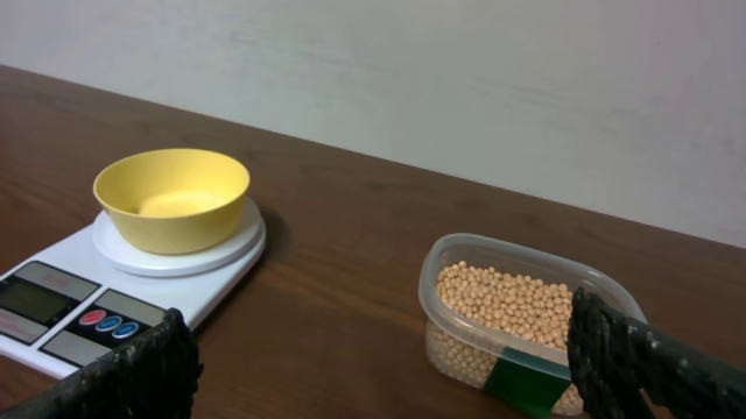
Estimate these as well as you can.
(1) farther from the fingertips — the green label at column 529, row 380 or the white scale at column 89, row 292?
Solution: the white scale
(2) From the viewpoint of the camera, is the green label at column 529, row 380 to the right or left of the pale yellow bowl at column 169, row 192?
Solution: right
(3) Does the green label at column 529, row 380 lie closer to the camera than the pale yellow bowl at column 169, row 192, or farther from it?
Solution: closer
